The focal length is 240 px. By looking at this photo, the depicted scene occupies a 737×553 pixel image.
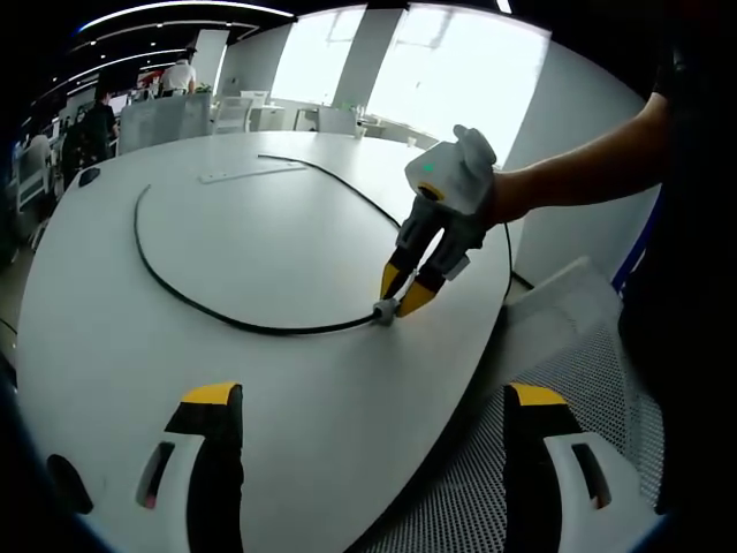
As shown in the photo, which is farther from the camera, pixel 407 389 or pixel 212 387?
pixel 407 389

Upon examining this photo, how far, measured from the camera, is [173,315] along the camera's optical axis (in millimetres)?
182

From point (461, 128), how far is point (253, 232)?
0.976 ft

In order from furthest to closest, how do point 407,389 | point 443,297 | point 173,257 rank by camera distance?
point 443,297, point 173,257, point 407,389

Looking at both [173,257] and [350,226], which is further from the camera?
[350,226]

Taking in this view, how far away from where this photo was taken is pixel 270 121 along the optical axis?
2828 millimetres

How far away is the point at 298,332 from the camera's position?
222mm

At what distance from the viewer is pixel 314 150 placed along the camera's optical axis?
0.803 meters

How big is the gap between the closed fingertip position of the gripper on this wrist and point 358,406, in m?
0.087

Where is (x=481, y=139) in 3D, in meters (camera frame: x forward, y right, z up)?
(0.161, 0.088, 0.114)

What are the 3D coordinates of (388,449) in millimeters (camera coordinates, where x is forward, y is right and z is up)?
(162, 12, -137)

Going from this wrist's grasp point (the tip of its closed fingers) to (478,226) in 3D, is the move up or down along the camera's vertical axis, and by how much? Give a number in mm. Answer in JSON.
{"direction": "up", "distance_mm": 112}

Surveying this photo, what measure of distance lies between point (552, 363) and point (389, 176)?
71.5 centimetres

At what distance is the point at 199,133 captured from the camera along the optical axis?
70.9 cm

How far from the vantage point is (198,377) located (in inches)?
6.03

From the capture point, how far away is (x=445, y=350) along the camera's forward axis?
26.3 centimetres

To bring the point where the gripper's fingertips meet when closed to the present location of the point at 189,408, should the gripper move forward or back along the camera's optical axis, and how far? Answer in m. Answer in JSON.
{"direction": "back", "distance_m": 0.052}

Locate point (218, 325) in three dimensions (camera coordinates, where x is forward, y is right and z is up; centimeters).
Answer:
(19.7, -14.8, -4.4)

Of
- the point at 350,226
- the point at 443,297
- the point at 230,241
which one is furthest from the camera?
the point at 350,226

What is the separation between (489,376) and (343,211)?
372 millimetres

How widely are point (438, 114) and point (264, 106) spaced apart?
2.428m

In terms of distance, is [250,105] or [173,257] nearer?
[173,257]

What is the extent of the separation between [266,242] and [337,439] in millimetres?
263

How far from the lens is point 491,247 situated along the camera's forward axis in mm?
561

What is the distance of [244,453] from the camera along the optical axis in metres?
0.125

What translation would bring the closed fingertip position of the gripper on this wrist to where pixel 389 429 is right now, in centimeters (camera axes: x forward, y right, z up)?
(6.2, 1.0, -6.7)

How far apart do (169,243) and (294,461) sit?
1.014 feet
